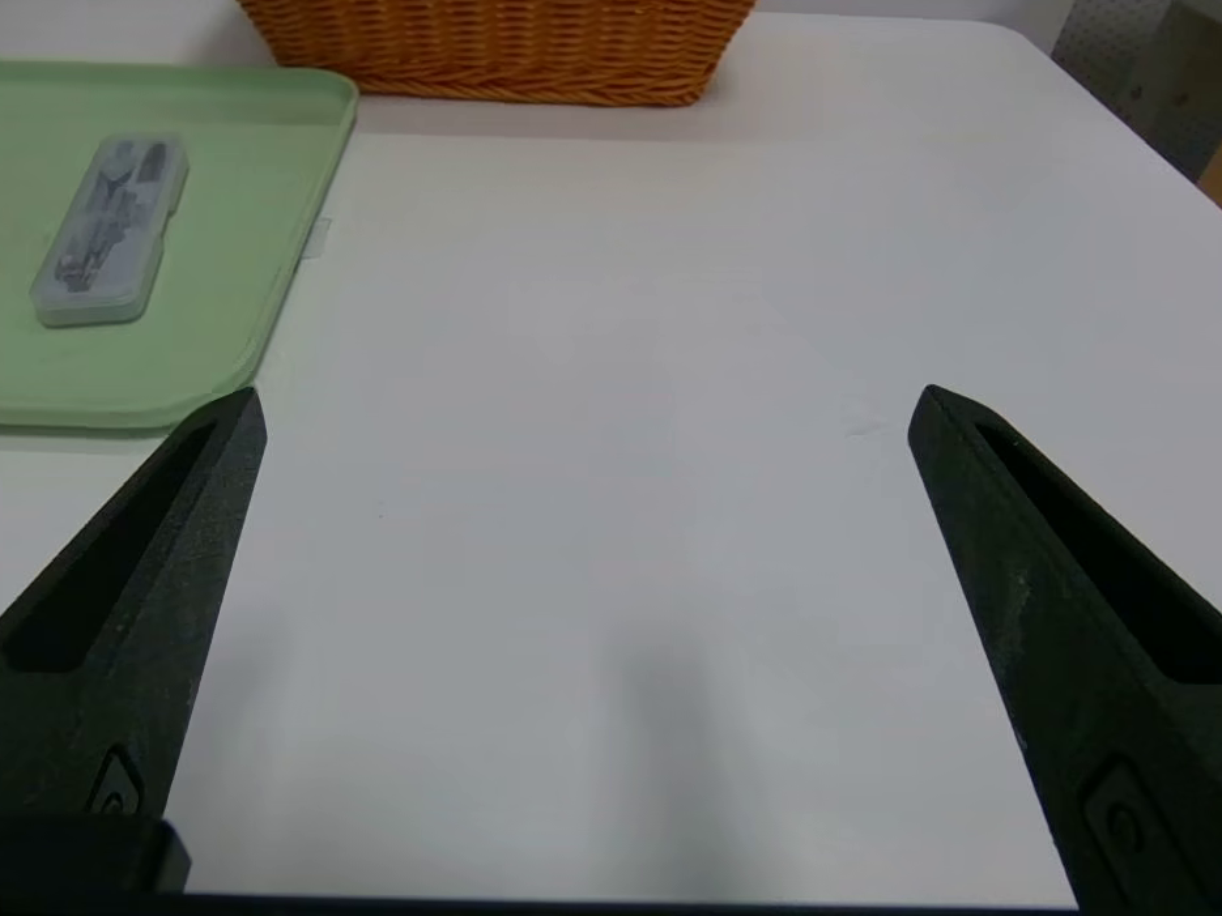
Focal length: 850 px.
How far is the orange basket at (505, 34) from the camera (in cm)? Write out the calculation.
Physical size ≈ 23.3 cm
Opposite edges: (264, 41), (729, 41)
Size in pixels = 729 − 264 = 465 px
Distance = focal length × physical size ÷ size in pixels = 850 × 23.3 ÷ 465 = 42.6 cm
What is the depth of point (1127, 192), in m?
0.387
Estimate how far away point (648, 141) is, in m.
0.413
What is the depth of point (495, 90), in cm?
44.0
